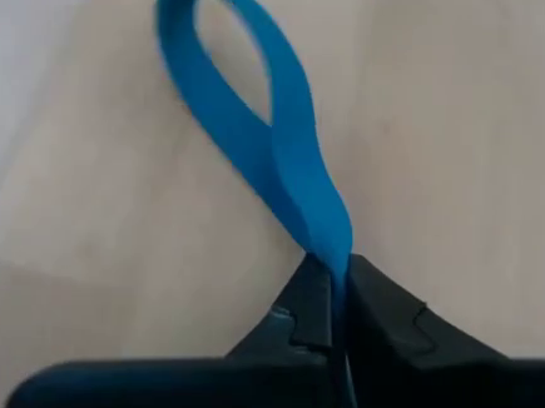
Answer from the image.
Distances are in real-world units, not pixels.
line length the spot at (321,58) to the spot at (435,88) ... 39 mm
deeper of the spot at (480,112) and the spot at (486,332) ... the spot at (480,112)
the spot at (486,332) ↔ the spot at (477,239) distance ... 26 mm
est. distance the spot at (514,81) to the spot at (480,112) ... 20 mm
